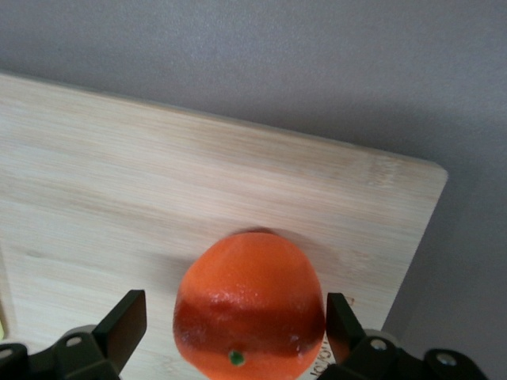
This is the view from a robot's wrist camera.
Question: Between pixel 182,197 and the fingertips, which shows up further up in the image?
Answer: pixel 182,197

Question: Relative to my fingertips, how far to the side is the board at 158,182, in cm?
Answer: 4.3 cm left

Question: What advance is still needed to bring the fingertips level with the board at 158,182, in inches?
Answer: 0.4 in

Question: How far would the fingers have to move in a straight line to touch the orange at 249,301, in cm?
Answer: 3.8 cm

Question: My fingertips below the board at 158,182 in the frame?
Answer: yes

